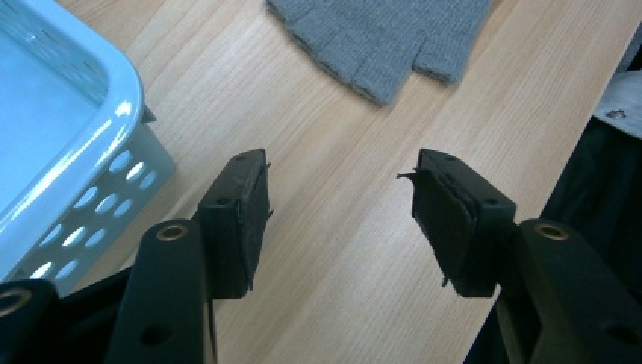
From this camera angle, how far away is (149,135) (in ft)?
0.378

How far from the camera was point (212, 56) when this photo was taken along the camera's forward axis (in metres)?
0.179

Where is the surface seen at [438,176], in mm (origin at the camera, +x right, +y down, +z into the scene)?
(33, -2, 93)

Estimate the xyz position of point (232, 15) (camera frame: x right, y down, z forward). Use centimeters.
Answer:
(-5.1, -9.5, 18.6)

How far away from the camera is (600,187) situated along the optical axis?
0.207 m

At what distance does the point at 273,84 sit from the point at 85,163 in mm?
117

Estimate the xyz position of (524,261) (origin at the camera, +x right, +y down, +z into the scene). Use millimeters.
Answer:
(42, 16, 67)

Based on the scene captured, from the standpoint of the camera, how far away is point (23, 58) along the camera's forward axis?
160 millimetres

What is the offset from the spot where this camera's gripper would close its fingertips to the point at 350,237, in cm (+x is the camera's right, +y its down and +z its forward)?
(1.0, 3.3, 6.3)

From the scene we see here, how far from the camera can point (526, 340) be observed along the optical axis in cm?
6.4

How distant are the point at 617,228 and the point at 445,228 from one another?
0.611 feet

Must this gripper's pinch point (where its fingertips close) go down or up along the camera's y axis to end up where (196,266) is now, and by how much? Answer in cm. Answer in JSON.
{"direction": "down", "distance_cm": 2.1}

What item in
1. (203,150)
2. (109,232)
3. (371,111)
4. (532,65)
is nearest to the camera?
(109,232)

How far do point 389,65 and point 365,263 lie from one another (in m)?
0.112

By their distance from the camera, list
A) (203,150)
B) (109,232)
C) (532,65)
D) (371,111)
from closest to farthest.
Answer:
(109,232) → (203,150) → (371,111) → (532,65)

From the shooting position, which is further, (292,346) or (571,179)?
(571,179)

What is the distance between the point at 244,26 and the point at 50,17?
0.115m

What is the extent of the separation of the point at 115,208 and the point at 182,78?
81 millimetres

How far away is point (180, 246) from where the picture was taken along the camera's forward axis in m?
0.069

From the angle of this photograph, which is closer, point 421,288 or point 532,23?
point 421,288

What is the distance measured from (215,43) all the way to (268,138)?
6.2 cm

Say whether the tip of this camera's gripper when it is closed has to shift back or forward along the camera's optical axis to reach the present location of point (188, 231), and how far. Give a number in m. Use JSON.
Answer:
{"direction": "back", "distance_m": 0.034}

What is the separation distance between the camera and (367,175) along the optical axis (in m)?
0.179

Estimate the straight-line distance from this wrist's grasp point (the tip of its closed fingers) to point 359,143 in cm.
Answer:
7.8

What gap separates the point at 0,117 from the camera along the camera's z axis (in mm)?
154

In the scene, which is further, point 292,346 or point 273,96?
point 273,96

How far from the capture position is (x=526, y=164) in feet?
0.647
